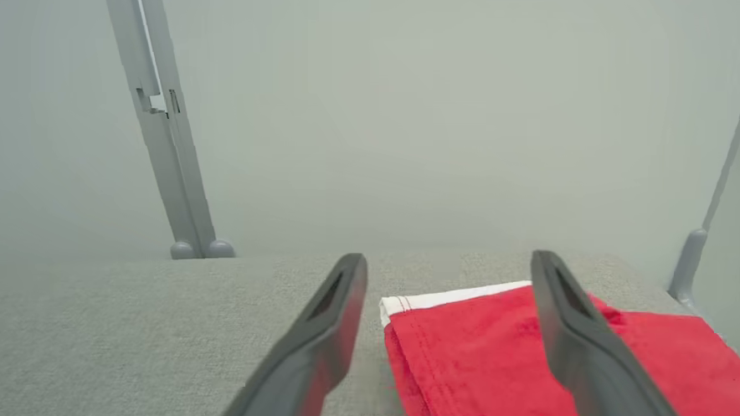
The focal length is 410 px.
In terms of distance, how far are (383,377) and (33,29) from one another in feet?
2.396

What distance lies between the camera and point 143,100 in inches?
27.71

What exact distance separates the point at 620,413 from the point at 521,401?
0.561 ft

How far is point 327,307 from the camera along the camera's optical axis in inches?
3.66

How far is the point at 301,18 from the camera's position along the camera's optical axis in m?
0.648

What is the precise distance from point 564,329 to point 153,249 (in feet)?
2.782

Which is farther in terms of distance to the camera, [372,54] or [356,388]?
[372,54]

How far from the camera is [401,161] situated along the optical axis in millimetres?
727

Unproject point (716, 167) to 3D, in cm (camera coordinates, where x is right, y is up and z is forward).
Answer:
(67.5, 8.2, 71.5)

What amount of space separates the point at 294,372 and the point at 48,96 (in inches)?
32.11

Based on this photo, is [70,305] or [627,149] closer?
[70,305]

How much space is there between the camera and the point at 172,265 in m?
0.465

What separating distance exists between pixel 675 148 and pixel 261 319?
2.540 feet

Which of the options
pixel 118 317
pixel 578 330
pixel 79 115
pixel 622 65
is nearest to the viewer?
pixel 578 330

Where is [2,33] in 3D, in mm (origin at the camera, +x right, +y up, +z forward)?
(-534, 255, 670)

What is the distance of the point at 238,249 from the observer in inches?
31.62

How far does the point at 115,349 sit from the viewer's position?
13.13 inches

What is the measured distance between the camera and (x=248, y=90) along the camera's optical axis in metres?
0.693

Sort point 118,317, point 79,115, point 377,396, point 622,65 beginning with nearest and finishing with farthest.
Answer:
point 377,396, point 118,317, point 622,65, point 79,115

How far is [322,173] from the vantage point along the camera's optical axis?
743 millimetres

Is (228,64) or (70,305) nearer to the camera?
(70,305)

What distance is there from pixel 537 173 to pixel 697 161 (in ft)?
1.053

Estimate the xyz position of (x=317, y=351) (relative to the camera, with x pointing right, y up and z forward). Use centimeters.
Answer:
(-1.0, -2.8, 8.0)
